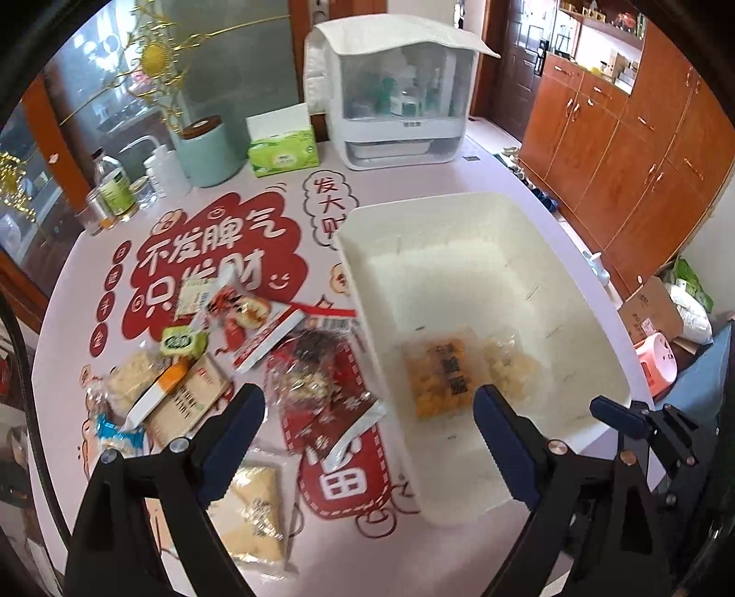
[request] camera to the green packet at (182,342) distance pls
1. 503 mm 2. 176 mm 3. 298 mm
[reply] 3
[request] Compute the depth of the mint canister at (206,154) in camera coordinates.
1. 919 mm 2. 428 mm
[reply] 2
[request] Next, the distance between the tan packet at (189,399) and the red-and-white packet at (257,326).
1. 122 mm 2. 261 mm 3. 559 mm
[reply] 1
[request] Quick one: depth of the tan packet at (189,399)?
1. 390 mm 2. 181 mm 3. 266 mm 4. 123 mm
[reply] 3
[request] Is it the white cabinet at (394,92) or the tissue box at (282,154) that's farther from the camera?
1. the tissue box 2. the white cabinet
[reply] 1
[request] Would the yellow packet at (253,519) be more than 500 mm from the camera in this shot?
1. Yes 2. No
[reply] 2
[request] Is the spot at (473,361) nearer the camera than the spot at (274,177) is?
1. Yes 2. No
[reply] 1
